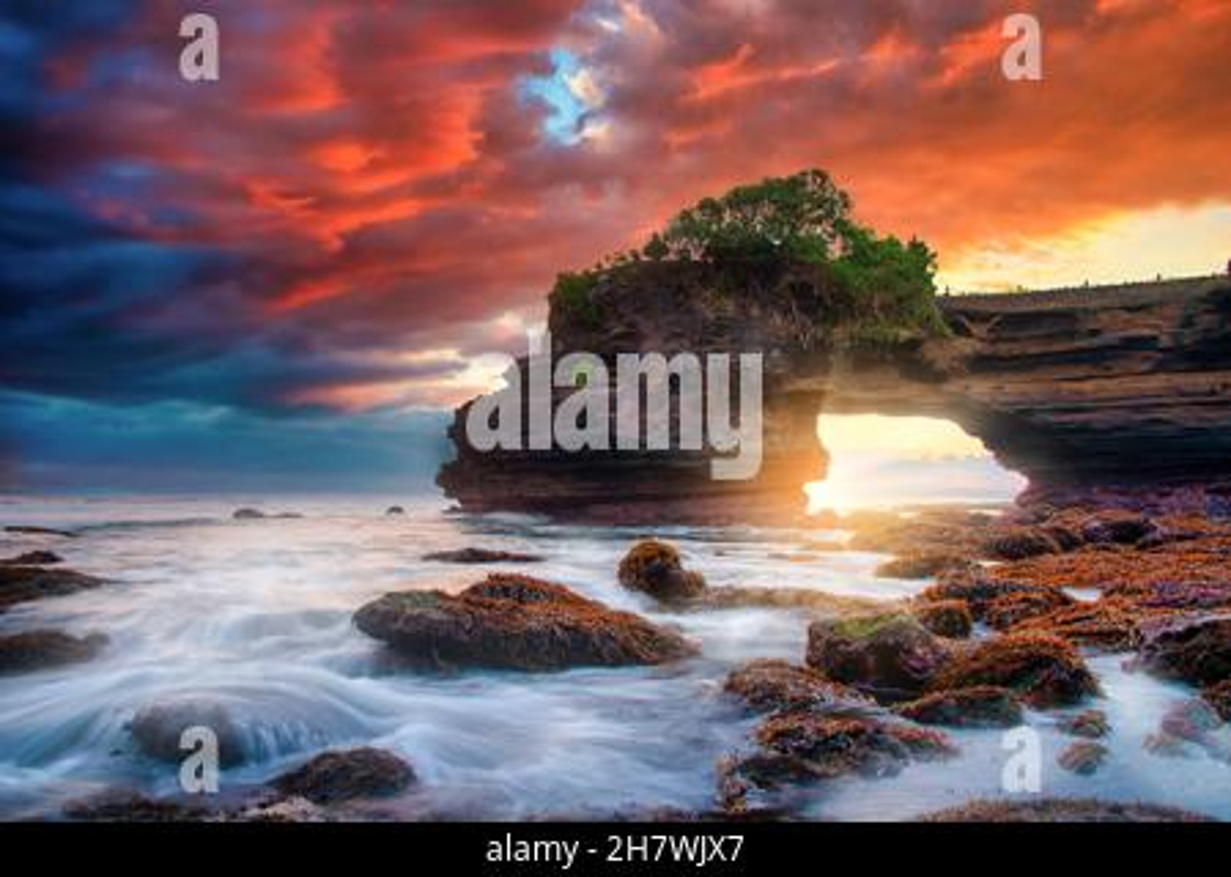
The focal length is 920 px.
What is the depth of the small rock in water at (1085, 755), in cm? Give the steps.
Edges: (1058, 757), (1105, 757)
Real span: about 33.2 cm
Apparent span = 1105 - 1058 = 47 px
Depth = focal length * real span / apparent span = 920 * 33.2 / 47 = 649.9 cm
